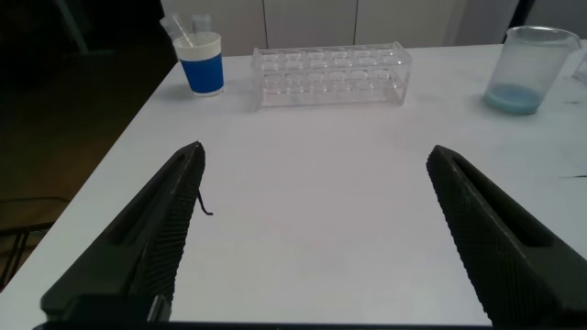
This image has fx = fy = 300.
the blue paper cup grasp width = 6 centimetres
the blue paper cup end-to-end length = 10 centimetres
